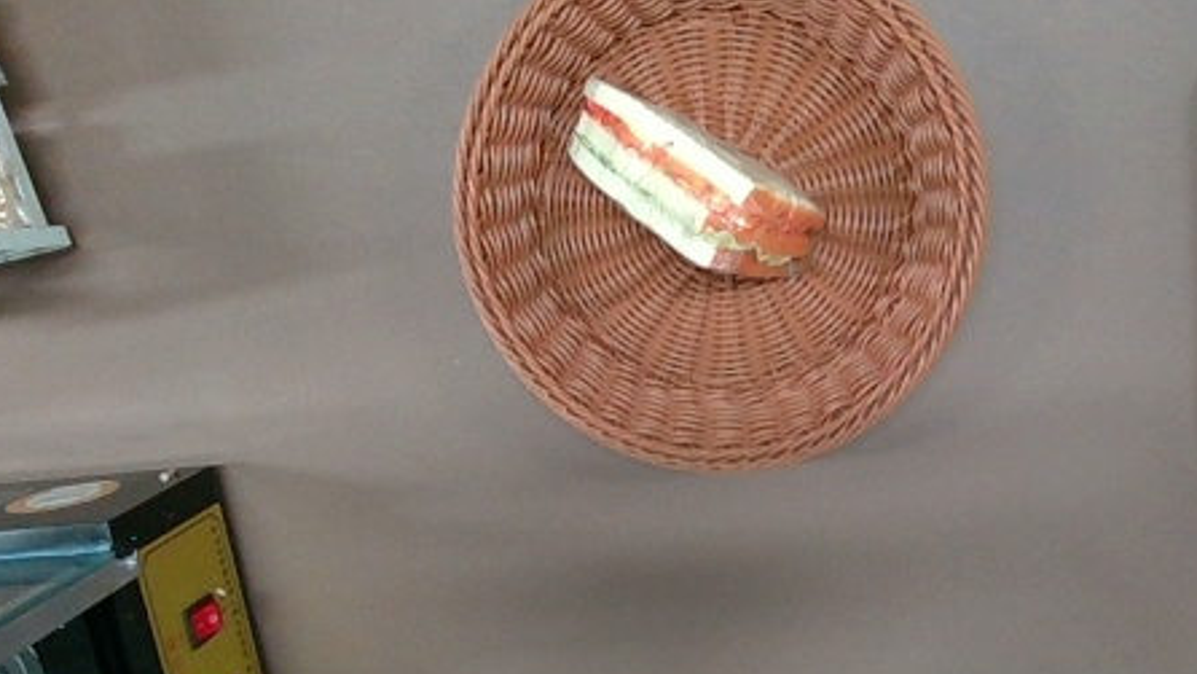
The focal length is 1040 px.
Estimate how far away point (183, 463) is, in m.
0.68
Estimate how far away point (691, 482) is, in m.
0.67
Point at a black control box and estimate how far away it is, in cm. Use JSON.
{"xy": [202, 661], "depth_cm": 63.3}
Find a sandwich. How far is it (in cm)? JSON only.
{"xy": [693, 191], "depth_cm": 50.7}
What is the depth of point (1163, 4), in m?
0.58
